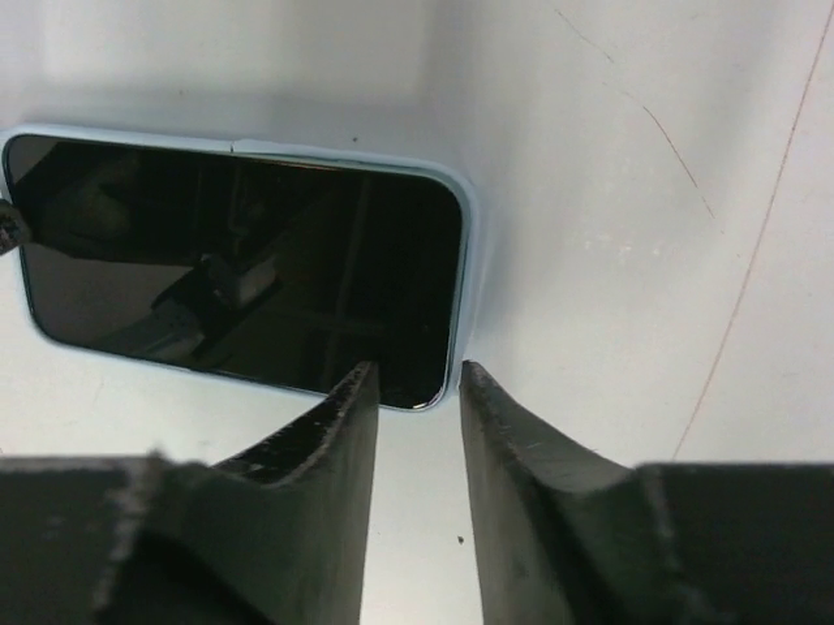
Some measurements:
lateral move to align with the phone ... left 0.050 metres
the phone camera distance ... 0.156 metres
